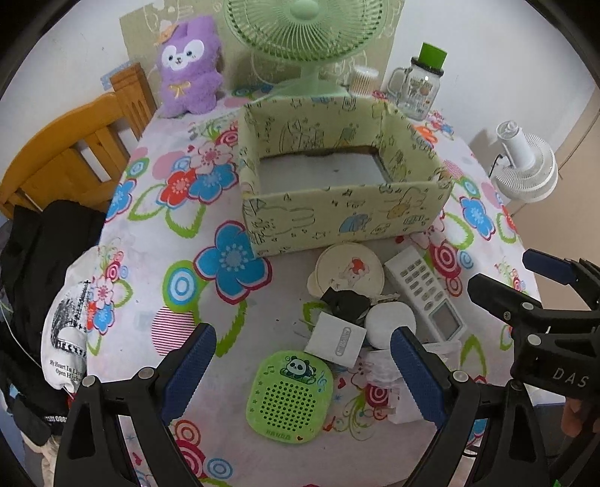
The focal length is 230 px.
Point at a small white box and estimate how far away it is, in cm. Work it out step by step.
Pixel: (335, 339)
Edges: (328, 361), (344, 320)
Span in the image = √((344 − 328)² + (361 − 320)²) = 44 px
Physical span ≈ 3.8 cm
Depth = focal length × physical span / span in the image = 230 × 3.8 / 44 = 19.9 cm
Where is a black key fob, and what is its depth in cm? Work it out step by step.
Pixel: (345, 301)
Edges: (323, 294), (364, 312)
Span in the image = √((364 − 323)² + (312 − 294)²) = 45 px
Physical span ≈ 4.3 cm
Depth = focal length × physical span / span in the image = 230 × 4.3 / 45 = 22.0 cm
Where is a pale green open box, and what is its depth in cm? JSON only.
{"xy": [345, 209], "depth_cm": 18.0}
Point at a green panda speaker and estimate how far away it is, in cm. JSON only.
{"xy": [290, 397], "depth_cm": 18.1}
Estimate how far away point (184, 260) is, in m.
0.235
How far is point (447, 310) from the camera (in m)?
0.210
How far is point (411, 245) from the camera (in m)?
0.239
